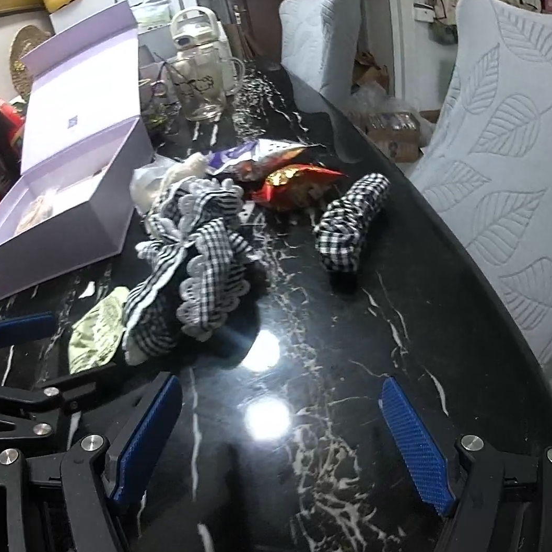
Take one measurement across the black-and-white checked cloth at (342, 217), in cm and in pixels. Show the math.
Physical size ≈ 2.8 cm
Endpoints: (325, 210), (368, 227)
Size in the image = √((368 − 325)² + (227 − 210)²) = 46 px
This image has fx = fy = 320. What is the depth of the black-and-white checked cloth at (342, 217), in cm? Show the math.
Distance from the camera = focal length × physical size ÷ size in the image = 320 × 2.8 ÷ 46 = 19.5 cm
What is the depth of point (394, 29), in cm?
136.0
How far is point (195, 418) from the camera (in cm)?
15.1
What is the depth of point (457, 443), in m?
0.072
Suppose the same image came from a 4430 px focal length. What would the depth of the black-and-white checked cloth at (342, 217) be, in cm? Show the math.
Distance from the camera = focal length × physical size ÷ size in the image = 4430 × 2.8 ÷ 46 = 269.7 cm
